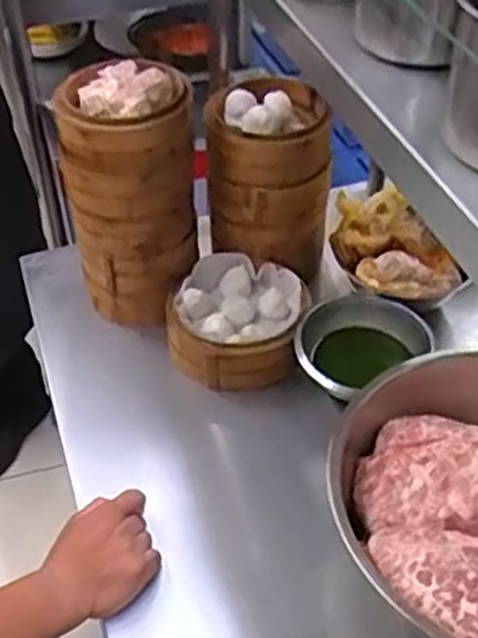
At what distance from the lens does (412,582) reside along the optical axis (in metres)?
0.613

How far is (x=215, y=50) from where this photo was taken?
3.162 feet

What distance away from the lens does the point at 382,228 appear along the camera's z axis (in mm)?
945

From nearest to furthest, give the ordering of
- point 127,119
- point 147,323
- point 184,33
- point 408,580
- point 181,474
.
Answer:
point 408,580 → point 127,119 → point 181,474 → point 147,323 → point 184,33

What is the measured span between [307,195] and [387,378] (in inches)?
10.58

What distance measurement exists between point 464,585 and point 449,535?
53 millimetres

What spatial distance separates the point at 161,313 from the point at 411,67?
476 millimetres

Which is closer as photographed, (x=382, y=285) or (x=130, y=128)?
(x=130, y=128)

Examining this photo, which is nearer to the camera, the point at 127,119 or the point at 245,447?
the point at 127,119

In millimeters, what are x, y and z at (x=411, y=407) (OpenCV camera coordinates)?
(174, 90, 797)

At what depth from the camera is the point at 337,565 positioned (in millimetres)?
809

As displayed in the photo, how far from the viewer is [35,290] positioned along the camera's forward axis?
104.0cm

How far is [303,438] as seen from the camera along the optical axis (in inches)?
34.62

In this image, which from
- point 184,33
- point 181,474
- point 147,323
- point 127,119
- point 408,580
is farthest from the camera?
point 184,33

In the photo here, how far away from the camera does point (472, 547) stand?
628 mm

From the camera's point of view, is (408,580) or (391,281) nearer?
(408,580)

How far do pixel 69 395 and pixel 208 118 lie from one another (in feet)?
1.193

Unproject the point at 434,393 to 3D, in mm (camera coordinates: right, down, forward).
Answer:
(195, 76, 791)

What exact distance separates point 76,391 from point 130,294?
0.457ft

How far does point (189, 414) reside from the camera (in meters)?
0.918

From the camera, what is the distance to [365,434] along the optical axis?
75.7 centimetres

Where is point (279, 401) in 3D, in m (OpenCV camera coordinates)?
(0.046, 0.097, 0.906)

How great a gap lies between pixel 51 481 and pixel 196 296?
1.111 meters
